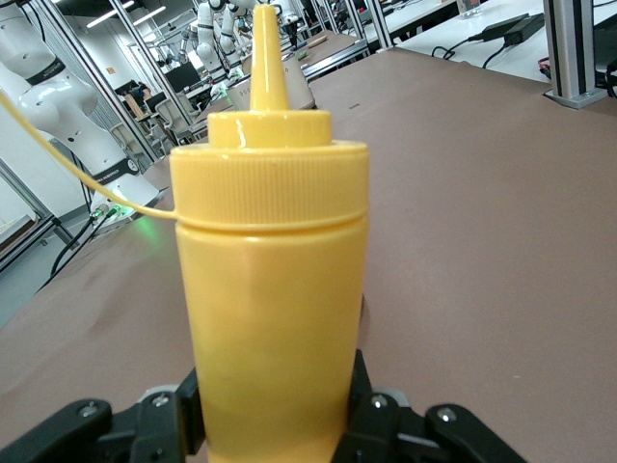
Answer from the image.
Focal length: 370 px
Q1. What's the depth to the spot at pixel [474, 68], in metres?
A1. Depth: 0.860 m.

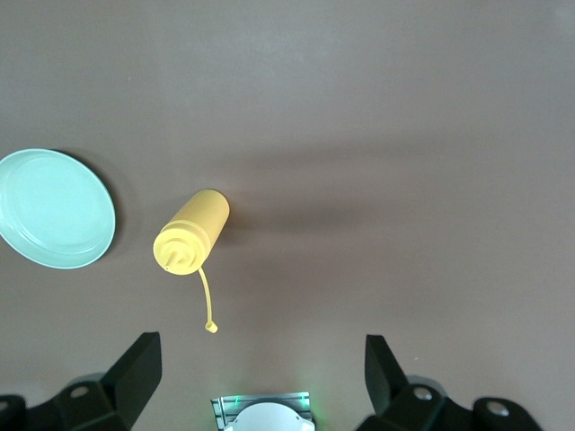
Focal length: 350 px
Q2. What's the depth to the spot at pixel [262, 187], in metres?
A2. Depth: 0.550 m.

